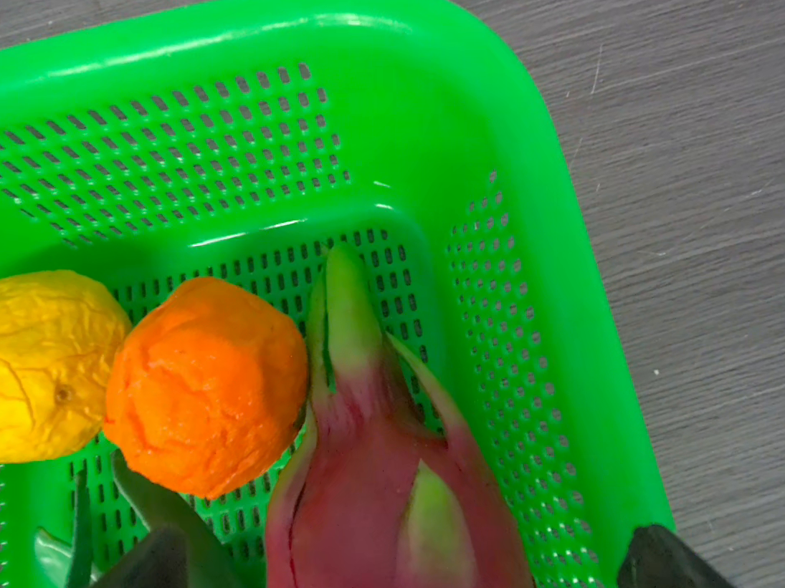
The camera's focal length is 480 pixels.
Identify whether the orange round fruit at 210,366 is left or right of the gripper in the image. Answer: From what I can see, left.
can u tell if the yellow fruit at 14,351 is left or right of gripper Answer: Pretty sure it's left.
Approach-axis distance from fingertips to the yellow fruit at 14,351, please. (in inches) Answer: Something like 3.0 in.
